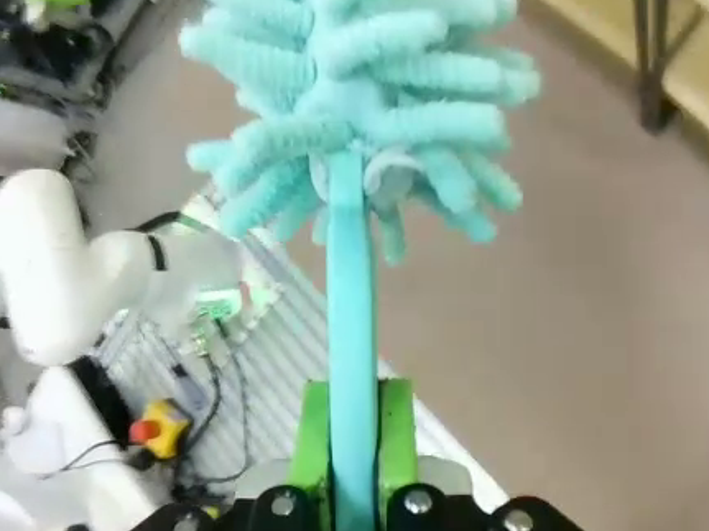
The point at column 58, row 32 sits 1.93 metres from the camera.
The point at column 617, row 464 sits 0.57 metres from the camera.
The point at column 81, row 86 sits 2.16 metres from the camera.
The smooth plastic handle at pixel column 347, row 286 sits 0.13 metres from the camera.
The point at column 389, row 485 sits 0.11 metres from the camera.
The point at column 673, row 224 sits 0.56 metres from the camera.
